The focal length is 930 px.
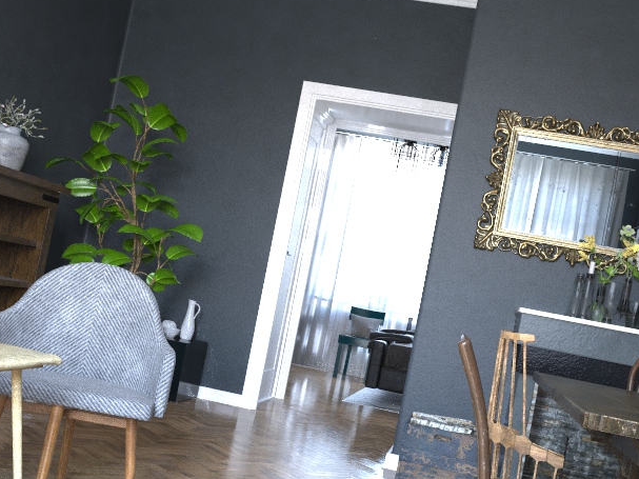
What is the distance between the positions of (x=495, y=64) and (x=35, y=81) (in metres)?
2.71

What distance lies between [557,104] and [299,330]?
637 cm

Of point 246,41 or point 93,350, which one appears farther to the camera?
point 246,41

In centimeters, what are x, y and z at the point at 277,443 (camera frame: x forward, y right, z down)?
(512, -23, 113)

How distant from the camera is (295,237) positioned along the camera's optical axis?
23.0 ft

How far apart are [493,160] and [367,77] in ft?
5.38

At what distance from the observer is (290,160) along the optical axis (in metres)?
6.42

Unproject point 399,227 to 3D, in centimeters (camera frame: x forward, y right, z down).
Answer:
(1082, 93, -13)

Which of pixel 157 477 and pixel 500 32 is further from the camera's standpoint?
pixel 500 32

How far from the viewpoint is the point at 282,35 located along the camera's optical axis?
655cm

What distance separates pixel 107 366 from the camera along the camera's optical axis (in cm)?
328

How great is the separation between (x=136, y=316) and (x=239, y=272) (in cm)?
316

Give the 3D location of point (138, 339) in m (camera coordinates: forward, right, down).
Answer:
(3.25, -0.63, 0.35)

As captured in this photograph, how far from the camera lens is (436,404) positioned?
5019 mm

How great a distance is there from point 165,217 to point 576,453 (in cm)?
323

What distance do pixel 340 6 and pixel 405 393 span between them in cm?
285

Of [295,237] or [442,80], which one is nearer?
[442,80]

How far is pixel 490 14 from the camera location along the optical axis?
517 centimetres

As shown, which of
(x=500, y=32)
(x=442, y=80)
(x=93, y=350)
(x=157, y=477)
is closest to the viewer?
(x=93, y=350)

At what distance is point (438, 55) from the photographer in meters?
6.35

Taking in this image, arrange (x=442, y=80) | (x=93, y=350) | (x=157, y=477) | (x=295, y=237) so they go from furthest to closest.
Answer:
(x=295, y=237) > (x=442, y=80) > (x=157, y=477) > (x=93, y=350)

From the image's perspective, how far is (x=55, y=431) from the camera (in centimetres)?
292

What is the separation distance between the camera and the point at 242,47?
658cm
